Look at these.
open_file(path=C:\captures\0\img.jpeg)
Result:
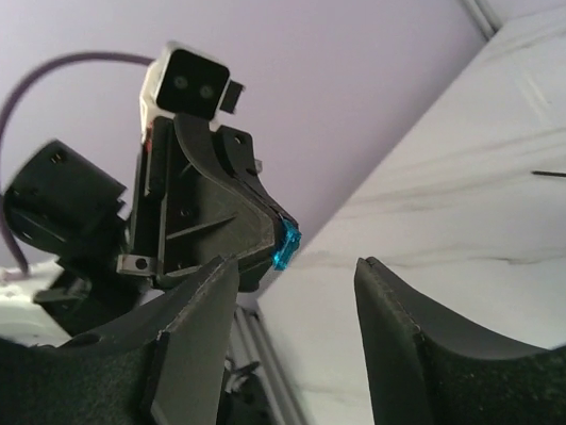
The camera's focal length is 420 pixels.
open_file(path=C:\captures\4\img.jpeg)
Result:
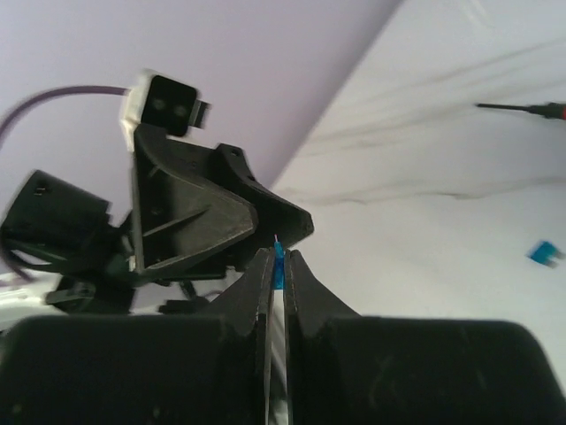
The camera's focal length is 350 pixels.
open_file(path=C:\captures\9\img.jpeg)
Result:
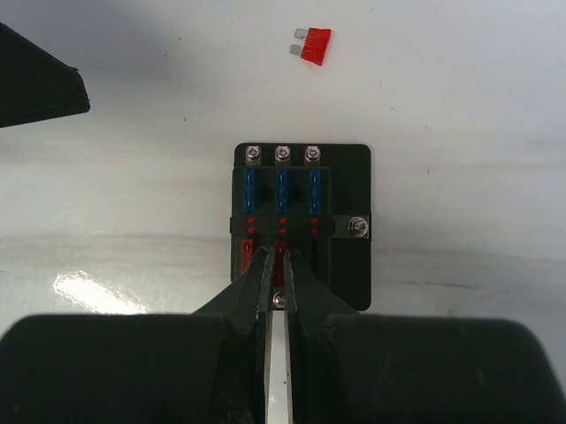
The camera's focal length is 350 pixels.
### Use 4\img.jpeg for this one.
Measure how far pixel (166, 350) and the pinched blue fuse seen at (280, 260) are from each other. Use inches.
3.9 inches

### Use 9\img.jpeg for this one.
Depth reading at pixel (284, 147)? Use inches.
6.9 inches

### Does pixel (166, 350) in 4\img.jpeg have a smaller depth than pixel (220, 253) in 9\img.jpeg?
yes

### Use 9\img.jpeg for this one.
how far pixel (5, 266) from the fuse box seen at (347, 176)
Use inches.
7.3 inches

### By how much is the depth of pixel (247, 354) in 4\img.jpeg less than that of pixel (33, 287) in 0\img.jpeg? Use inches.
11.9 inches

